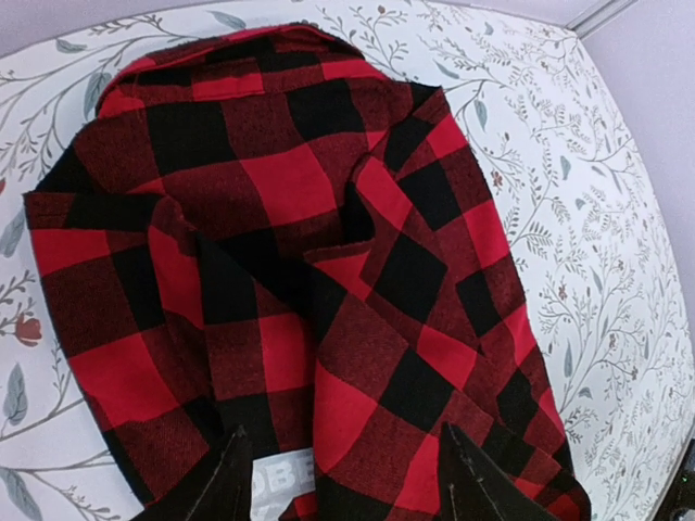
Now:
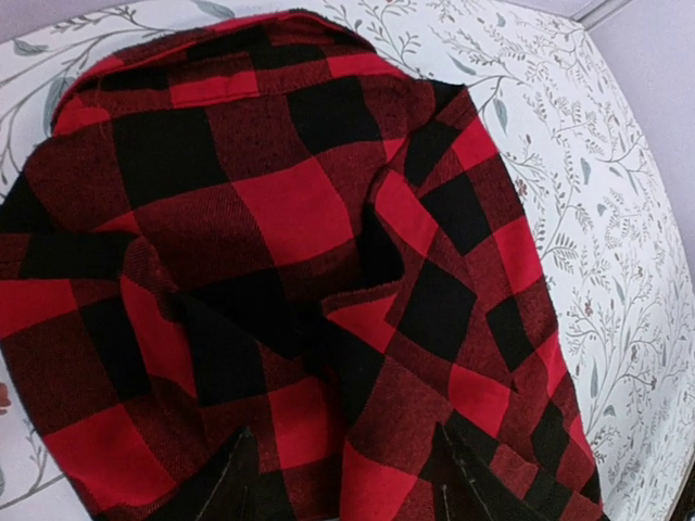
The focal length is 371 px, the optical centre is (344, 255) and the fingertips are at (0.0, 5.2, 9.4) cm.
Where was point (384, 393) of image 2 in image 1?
[346, 319]
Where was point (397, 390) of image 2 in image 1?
[358, 319]
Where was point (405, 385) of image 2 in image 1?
[364, 317]
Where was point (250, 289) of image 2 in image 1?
[250, 243]
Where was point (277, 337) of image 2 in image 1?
[270, 283]
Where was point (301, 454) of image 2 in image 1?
[284, 381]
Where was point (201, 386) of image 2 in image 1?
[206, 308]
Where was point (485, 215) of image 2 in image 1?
[456, 198]
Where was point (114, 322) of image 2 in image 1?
[139, 266]
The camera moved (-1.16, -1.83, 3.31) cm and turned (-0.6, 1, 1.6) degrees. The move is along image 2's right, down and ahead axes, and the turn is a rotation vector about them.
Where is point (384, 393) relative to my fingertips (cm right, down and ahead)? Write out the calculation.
Same point in image 1: (346, 319)
Lens distortion: small
Corrected for the turn = (346, 319) rotated by (0.6, -1, -1.6) degrees = (341, 315)
Parallax in y = 315 - 393 = -78 px
Pixels from centre = 315 - 255 = 60 px
Depth = (focal length * move down - pixels from centre * move ahead) / parallax = (371 * (-1.83) - 60 * 3.31) / (-78) = (-678.93 - 198.6) / (-78) = -877.53 / (-78) = 11.3 cm
Right of the camera ≈ 1.3 cm
Down from the camera ≈ 4.4 cm
Offset = (right, down, depth) - fingertips = (1.3, 4.4, 11.3) - (0.0, 5.2, 9.4) = (1.3, -0.8, 1.9) cm
If I closed now, would that point be between the fingertips? no
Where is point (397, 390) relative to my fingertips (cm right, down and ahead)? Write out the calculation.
Same point in image 1: (358, 319)
Lens distortion: too large to triangulate
Depth by eye ≈ 11.2 cm
Right of the camera ≈ 1.7 cm
Down from the camera ≈ 4.3 cm
Offset = (right, down, depth) - fingertips = (1.7, 4.3, 11.2) - (0.0, 5.2, 9.4) = (1.7, -0.9, 1.8) cm
If I closed now, would that point be between the fingertips? no
